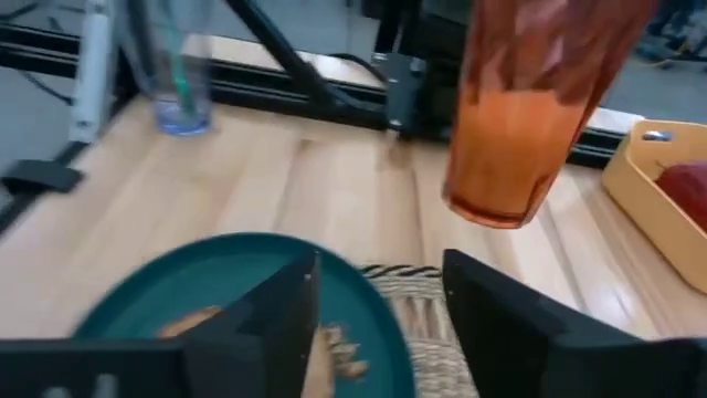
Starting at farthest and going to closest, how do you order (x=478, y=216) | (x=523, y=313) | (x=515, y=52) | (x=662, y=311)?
(x=662, y=311) > (x=478, y=216) > (x=515, y=52) > (x=523, y=313)

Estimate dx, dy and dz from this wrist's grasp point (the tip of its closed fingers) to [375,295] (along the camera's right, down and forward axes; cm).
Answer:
(0.6, 4.7, 13.6)

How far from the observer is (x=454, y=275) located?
9.6cm

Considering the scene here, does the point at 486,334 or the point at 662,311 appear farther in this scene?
the point at 662,311

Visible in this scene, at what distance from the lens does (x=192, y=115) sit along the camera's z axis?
14.74 inches

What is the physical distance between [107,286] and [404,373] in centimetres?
21.5

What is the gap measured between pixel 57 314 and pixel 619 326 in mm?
432

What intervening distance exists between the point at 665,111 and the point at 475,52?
3430mm

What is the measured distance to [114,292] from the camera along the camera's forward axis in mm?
215

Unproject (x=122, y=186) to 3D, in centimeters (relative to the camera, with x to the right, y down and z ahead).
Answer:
(-20.8, -1.3, 32.0)

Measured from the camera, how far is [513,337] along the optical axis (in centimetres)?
7.0

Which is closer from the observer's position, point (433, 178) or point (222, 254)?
point (222, 254)

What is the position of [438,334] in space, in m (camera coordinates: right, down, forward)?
(0.065, 0.100, 0.268)

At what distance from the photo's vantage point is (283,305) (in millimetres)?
68

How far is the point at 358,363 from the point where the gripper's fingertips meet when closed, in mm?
149

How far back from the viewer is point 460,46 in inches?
14.62

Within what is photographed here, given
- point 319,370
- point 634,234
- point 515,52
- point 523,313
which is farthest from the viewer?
point 634,234

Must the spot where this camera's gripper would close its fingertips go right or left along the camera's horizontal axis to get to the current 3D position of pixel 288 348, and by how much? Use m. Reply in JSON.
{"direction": "left", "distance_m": 0.022}

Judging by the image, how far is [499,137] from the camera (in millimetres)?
215

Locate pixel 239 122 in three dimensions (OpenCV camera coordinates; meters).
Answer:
(-0.131, -0.092, 0.417)

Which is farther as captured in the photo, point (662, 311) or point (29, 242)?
point (662, 311)

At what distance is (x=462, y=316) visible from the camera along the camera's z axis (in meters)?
0.092

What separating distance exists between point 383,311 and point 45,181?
0.997 feet

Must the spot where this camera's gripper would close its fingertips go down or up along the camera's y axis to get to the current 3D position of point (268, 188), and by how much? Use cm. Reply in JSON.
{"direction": "up", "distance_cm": 3.1}

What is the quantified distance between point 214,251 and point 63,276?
4.39 inches

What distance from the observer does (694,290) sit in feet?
1.139

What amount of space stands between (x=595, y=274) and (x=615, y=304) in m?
0.031
